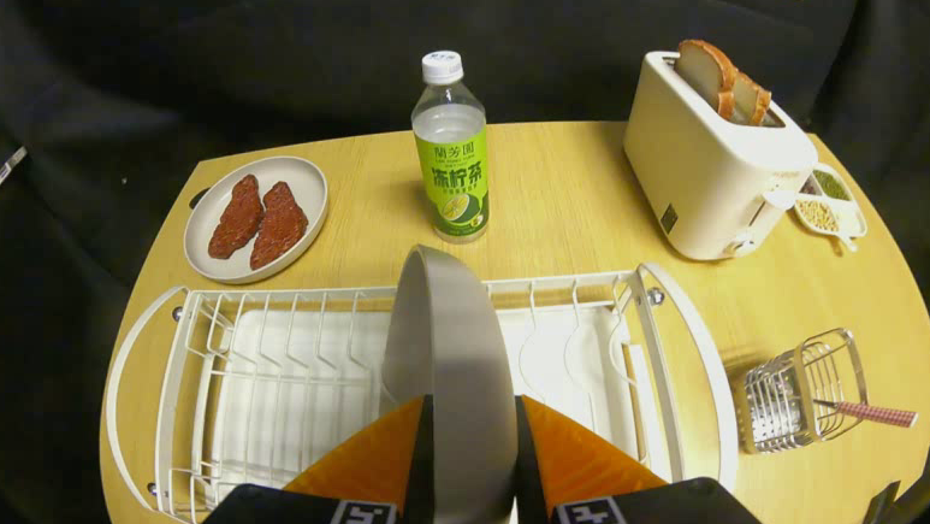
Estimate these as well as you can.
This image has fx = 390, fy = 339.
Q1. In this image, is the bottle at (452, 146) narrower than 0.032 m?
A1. nope

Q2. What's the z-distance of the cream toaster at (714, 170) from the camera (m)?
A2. roughly 0.287 m

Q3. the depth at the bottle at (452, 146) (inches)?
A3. roughly 11.5 in

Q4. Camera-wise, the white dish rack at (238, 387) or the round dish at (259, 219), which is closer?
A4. the white dish rack

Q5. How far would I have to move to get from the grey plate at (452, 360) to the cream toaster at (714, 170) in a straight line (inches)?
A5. roughly 11.5 in

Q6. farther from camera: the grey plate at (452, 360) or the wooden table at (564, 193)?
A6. the wooden table

